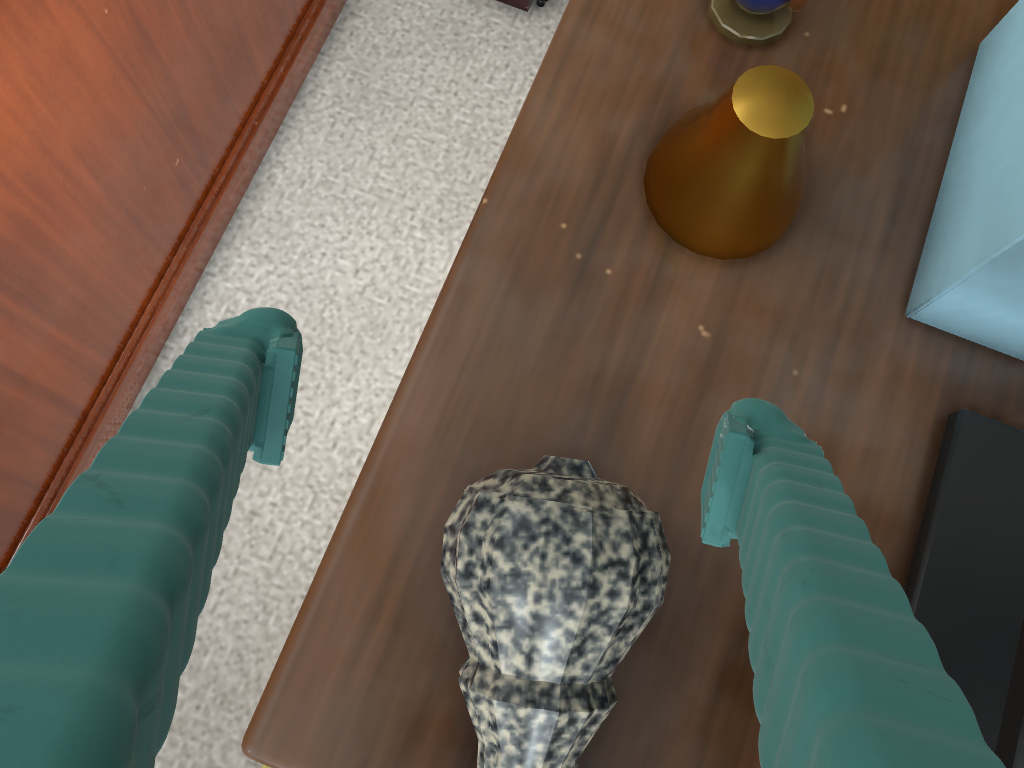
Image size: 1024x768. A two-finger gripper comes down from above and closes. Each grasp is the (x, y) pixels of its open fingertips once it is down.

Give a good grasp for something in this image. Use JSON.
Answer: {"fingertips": [[688, 102], [816, 140]]}

